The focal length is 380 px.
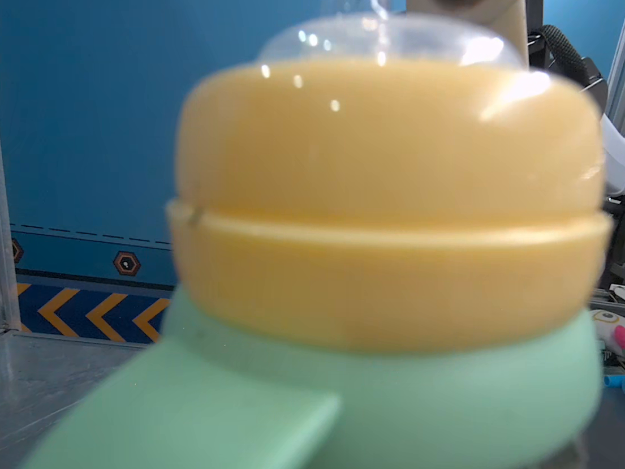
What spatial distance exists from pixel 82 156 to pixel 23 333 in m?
0.28

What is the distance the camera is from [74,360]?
633 mm

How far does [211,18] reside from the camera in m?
0.62

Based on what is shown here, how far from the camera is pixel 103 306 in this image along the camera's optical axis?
745mm

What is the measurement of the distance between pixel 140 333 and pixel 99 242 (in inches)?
6.64

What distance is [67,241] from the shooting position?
2.368 ft

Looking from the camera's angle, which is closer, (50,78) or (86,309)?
(50,78)

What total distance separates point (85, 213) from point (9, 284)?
17.6cm

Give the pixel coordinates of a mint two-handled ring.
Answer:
(367,418)

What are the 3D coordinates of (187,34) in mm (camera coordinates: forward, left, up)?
(627, 182, 282)

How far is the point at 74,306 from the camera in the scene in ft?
2.46

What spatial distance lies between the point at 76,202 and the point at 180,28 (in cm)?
31.9

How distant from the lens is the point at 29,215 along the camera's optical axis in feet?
2.35

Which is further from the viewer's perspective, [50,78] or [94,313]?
[94,313]

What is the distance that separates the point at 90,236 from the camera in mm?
717

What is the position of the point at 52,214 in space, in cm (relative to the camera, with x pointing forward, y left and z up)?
(71.3, 42.3, 2.9)

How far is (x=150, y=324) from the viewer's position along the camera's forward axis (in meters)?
0.75
